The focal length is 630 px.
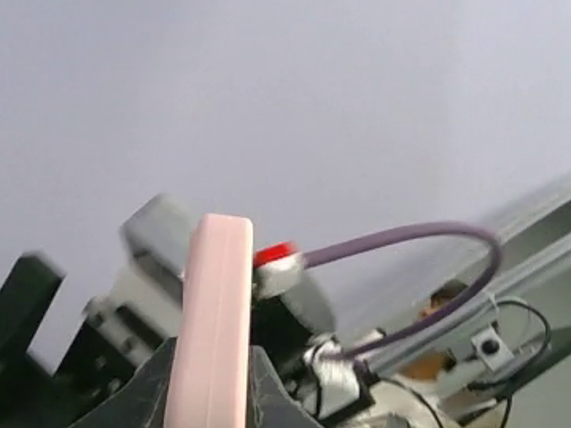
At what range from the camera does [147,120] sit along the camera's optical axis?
0.767 m

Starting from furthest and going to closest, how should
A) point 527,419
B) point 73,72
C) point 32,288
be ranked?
1. point 527,419
2. point 73,72
3. point 32,288

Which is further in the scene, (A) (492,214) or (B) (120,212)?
(A) (492,214)

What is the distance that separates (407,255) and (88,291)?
0.460 meters

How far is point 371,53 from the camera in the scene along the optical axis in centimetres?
82.6

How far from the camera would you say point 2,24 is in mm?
688

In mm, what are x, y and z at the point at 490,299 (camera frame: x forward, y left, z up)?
(858, -275, -117)

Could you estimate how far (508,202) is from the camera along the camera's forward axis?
0.955 m

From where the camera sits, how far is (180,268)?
0.833 feet

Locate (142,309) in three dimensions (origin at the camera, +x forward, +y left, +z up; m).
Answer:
(0.286, 0.067, -0.044)

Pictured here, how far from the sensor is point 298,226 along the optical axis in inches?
34.23

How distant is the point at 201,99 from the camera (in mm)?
780

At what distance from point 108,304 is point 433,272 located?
2.408 feet

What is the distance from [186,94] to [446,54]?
1.127 ft

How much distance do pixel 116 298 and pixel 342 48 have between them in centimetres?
59.7

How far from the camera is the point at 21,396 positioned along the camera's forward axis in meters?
0.294

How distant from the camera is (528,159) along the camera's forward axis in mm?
942

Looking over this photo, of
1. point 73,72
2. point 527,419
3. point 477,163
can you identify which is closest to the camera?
point 73,72

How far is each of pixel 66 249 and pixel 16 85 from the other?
0.676 ft

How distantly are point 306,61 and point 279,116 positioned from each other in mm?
75

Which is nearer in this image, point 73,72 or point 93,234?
point 73,72

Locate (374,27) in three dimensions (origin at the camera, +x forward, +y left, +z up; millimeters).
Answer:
(817, -109, 229)

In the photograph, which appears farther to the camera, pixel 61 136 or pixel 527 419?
pixel 527 419
